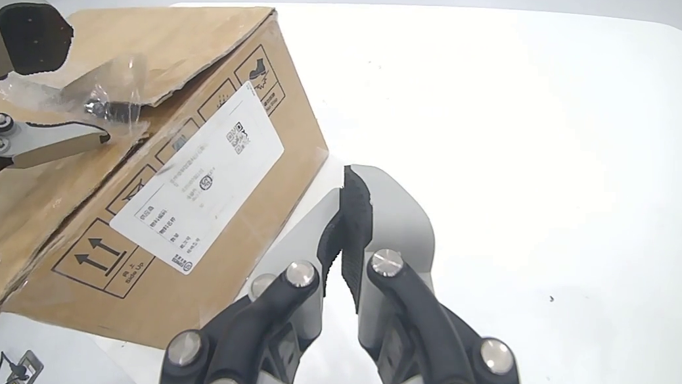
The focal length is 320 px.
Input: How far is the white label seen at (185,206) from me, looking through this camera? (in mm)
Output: 216 mm.
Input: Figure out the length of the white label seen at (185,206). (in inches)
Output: 5.2 in.
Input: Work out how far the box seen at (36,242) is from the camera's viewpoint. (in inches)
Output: 6.0 in.
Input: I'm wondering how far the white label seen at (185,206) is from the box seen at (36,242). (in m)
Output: 0.080 m.
